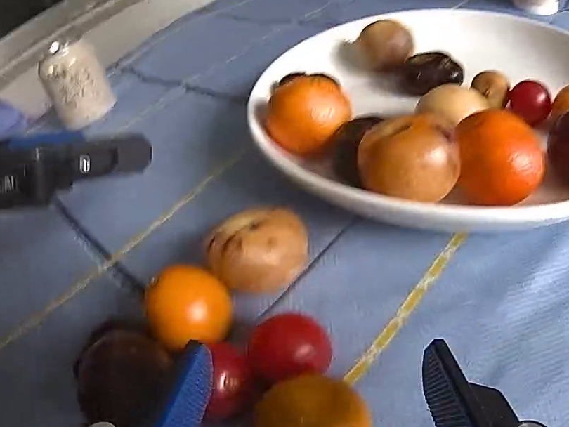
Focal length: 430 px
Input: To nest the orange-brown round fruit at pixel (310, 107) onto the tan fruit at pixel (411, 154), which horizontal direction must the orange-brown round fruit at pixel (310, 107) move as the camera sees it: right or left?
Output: right
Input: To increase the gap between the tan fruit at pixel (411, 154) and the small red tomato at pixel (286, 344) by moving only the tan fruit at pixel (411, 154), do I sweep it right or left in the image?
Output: right
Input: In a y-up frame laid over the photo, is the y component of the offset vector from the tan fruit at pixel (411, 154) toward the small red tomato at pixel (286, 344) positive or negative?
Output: negative
